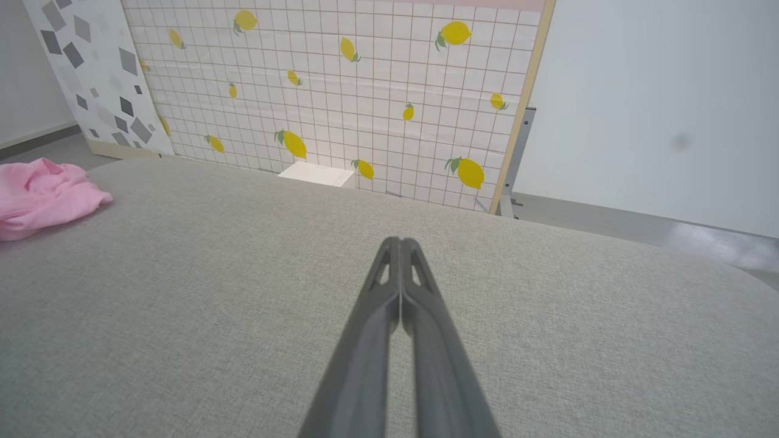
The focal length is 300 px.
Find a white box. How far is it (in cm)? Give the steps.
Pixel: (309, 172)
Opposite edges: (287, 168), (354, 180)
Size in the image = √((354 − 287)² + (180 − 168)²) = 68 px
Actual size ≈ 23.1 cm
Distance = focal length × actual size ÷ size in the image = 300 × 23.1 ÷ 68 = 101.9 cm
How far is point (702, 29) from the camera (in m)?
0.697
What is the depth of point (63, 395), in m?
0.198
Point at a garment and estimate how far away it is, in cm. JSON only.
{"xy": [58, 184], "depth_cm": 37.0}
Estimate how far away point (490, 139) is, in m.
0.826
